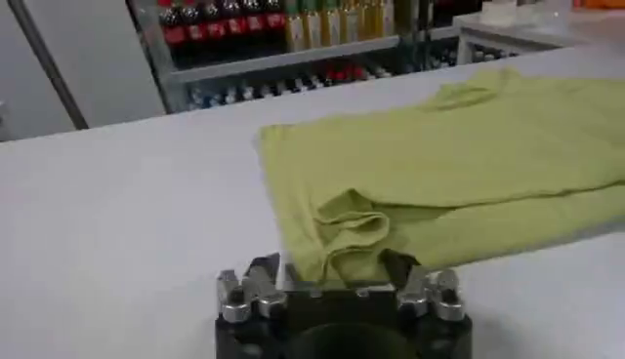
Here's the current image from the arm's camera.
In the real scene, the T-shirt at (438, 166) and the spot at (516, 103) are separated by 20 cm, point to point.
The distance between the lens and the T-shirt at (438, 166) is 34 cm.
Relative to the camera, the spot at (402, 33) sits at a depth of 124 cm.
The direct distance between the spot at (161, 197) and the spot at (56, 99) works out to 181 cm.
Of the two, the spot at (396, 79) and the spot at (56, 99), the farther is the spot at (56, 99).
